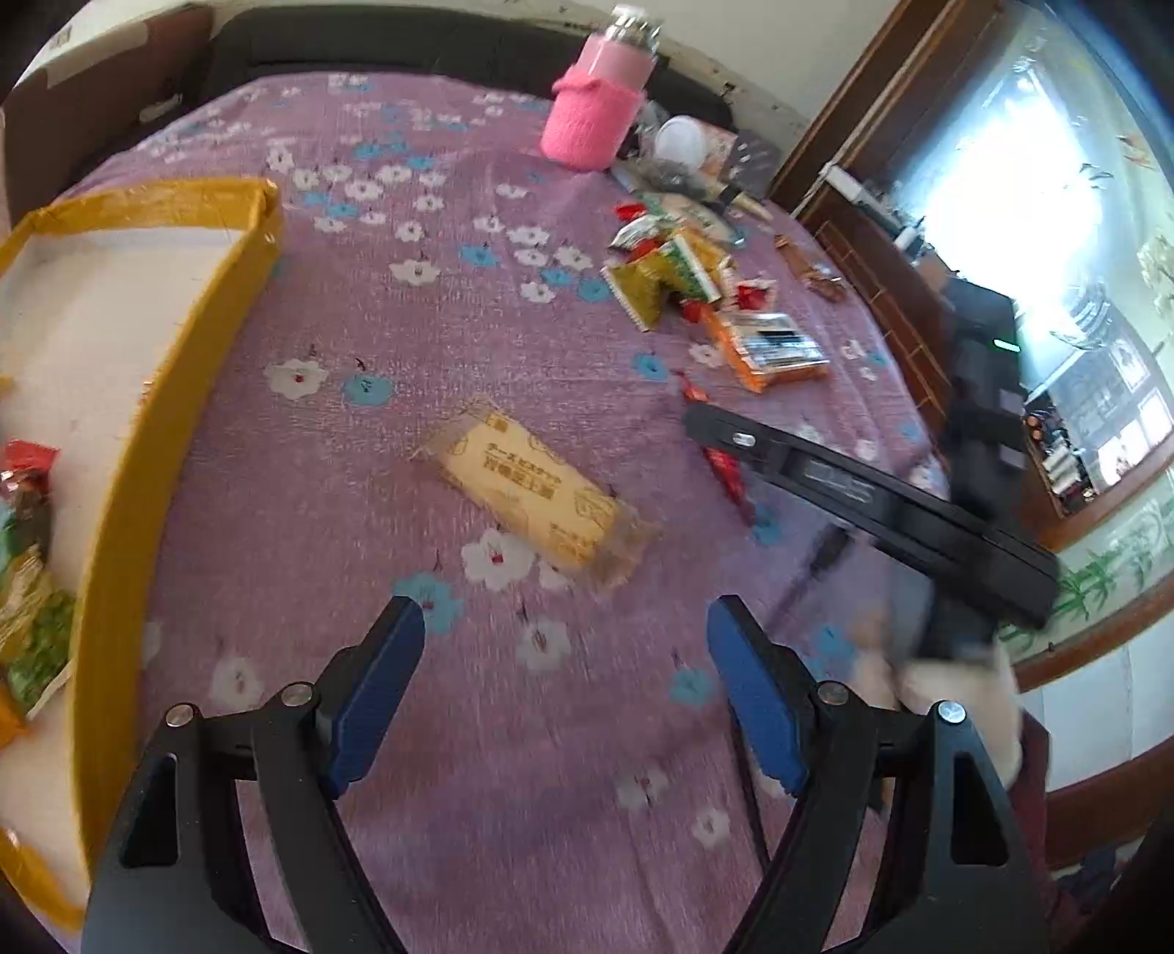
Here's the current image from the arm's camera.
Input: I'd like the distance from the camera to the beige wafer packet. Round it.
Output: approx. 16 centimeters
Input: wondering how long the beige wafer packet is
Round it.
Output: approx. 9 centimeters
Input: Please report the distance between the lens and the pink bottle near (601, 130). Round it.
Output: approx. 33 centimeters
